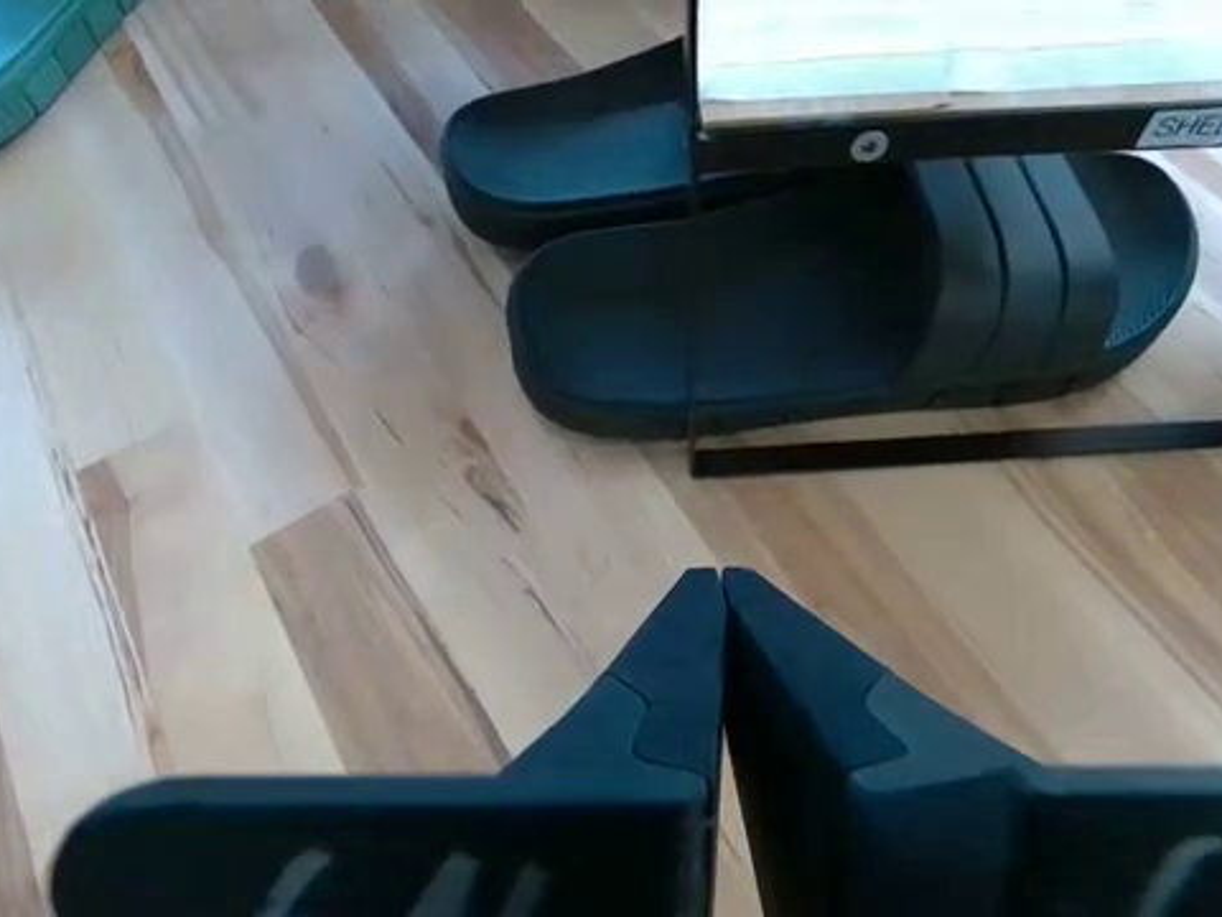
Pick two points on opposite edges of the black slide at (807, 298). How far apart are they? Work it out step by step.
Real span ≈ 25.2 cm
Endpoints: (510, 328), (1196, 259)
Span in pixels = √((1196 - 510)² + (328 - 259)²) = 689 px
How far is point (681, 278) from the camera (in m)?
0.31
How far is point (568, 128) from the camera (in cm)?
33.7
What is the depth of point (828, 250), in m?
0.31
